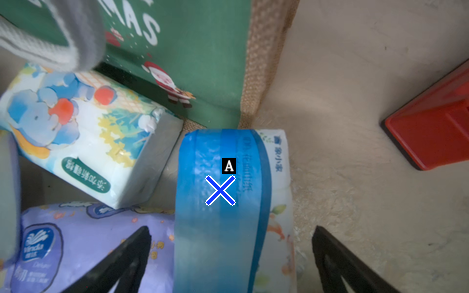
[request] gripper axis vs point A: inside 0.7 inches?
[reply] no
